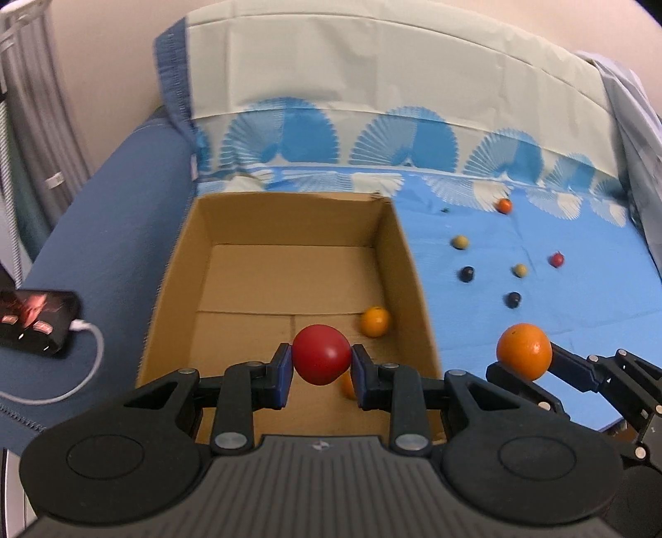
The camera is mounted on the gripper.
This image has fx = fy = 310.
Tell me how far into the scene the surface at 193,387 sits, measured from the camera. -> Somewhere near 87 millimeters.
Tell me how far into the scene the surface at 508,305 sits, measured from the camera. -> Somewhere near 461 millimeters.
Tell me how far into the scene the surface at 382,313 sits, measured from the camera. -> Somewhere near 380 millimeters.
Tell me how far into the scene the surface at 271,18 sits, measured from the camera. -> Somewhere near 444 millimeters.
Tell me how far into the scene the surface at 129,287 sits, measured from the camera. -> Somewhere near 329 millimeters.
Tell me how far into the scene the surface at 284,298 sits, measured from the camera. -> Somewhere near 430 millimeters.
